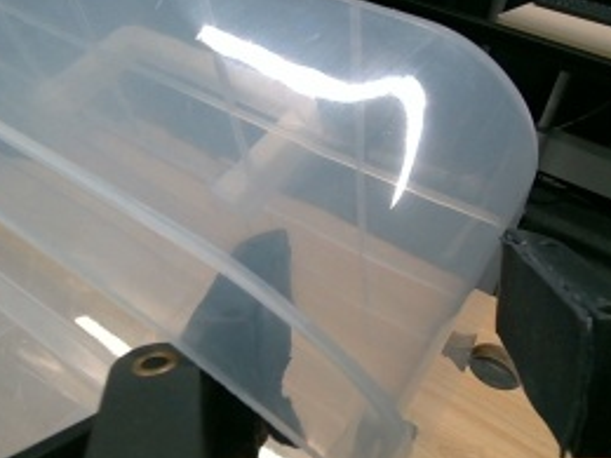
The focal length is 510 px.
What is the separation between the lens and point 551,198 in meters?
1.973

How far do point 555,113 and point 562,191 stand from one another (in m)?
0.642

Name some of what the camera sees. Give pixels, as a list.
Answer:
- lid (207, 125)

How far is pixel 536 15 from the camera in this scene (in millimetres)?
1214

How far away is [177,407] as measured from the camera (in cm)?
6.3

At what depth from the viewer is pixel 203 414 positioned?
6.3 centimetres

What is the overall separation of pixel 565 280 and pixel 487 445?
0.333 metres

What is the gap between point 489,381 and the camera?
40.9cm

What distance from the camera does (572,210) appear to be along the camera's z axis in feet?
6.309

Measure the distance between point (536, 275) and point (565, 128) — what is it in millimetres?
1868

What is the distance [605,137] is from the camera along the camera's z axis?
5.457 feet

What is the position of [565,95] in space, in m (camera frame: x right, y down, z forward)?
(0.776, -0.401, 1.460)

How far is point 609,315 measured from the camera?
0.220 ft

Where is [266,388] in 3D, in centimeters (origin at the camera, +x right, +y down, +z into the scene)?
(-0.5, 2.2, 7.0)
